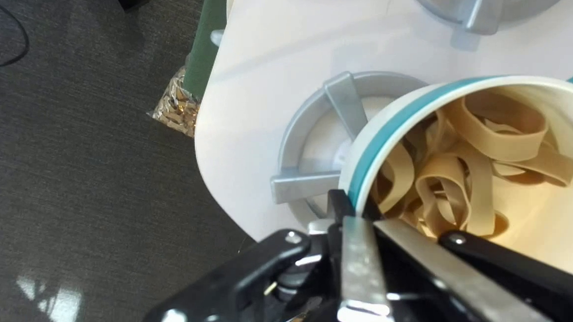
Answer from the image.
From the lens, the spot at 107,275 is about 1.272 metres away.
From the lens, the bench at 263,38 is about 0.228 metres away.
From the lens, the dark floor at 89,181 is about 1.146 metres away.
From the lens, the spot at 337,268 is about 0.099 metres away.
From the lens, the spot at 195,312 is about 0.080 metres away.
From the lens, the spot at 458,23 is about 0.223 metres away.
